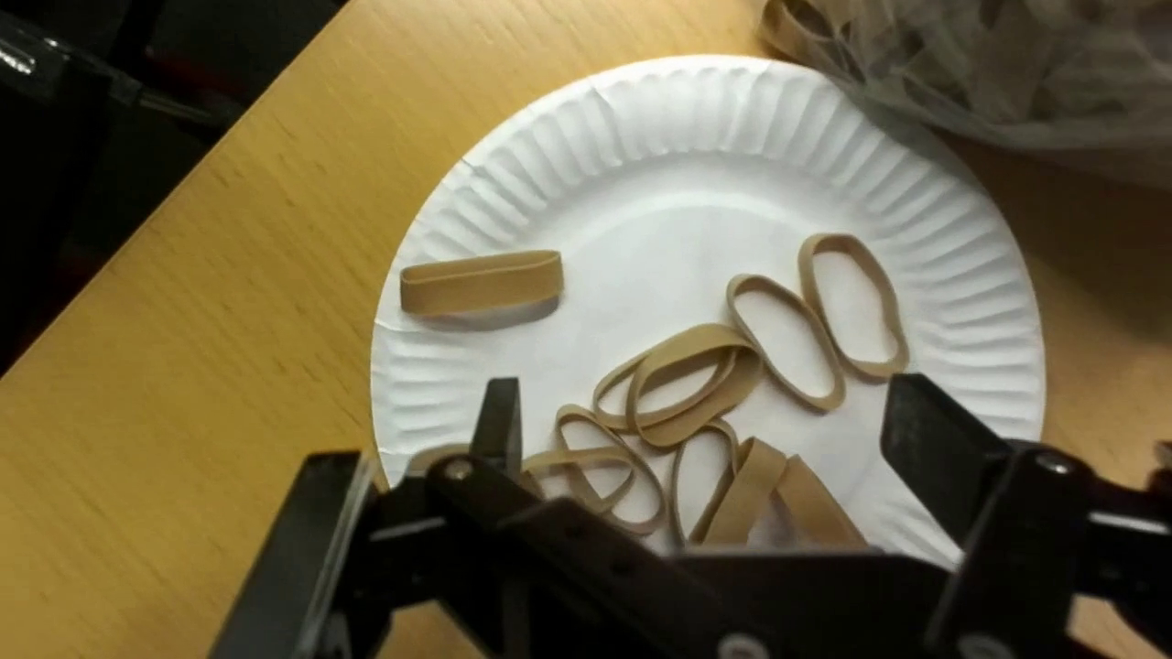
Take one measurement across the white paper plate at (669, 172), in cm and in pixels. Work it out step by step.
Actual size ≈ 20.9 cm
Edges: (387, 280), (1012, 238)
Size in the image = sqrt((1012 - 387)^2 + (280 - 238)^2) = 626 px
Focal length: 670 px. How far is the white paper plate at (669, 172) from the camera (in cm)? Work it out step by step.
Depth = focal length * actual size / size in the image = 670 * 20.9 / 626 = 22.4 cm
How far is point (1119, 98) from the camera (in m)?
0.14
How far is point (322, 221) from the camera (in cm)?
24.5
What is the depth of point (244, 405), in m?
0.26
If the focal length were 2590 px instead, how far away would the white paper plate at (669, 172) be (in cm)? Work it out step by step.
Depth = focal length * actual size / size in the image = 2590 * 20.9 / 626 = 86.5 cm
